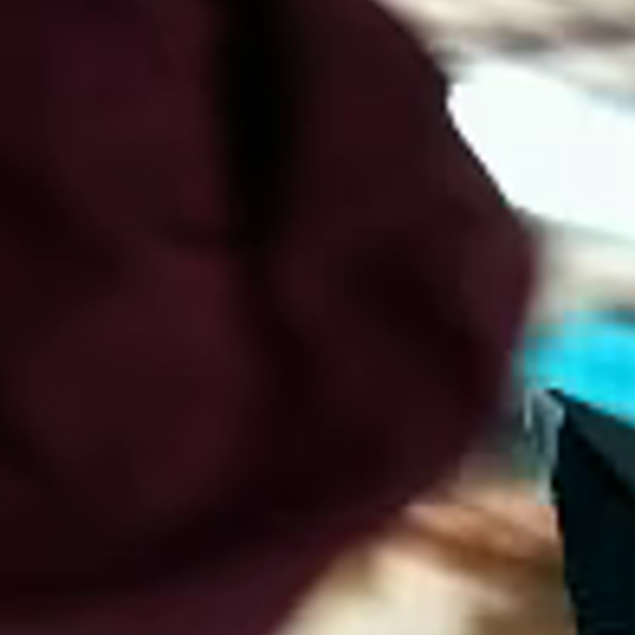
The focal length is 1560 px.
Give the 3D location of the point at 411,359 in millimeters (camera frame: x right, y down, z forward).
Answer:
(23, 10, 396)

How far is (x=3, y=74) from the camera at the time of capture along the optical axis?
14.38 inches

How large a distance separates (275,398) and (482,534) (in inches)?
2.65

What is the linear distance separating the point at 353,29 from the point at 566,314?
94 mm

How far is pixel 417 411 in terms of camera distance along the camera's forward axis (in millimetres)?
397

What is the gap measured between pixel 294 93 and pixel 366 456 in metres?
0.093

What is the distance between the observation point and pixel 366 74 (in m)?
0.390

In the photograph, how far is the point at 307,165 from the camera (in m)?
0.388

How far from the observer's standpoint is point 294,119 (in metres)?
0.388

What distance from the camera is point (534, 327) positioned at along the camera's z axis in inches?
16.10

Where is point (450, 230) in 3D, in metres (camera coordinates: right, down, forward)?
(0.033, -0.022, 0.392)

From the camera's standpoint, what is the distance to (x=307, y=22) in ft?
1.278

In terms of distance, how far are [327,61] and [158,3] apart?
0.146ft

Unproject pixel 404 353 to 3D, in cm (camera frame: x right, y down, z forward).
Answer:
(2.2, 0.9, 39.5)

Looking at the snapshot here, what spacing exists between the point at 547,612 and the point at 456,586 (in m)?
0.025

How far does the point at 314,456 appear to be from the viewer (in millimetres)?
393

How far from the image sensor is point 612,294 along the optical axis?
16.41 inches
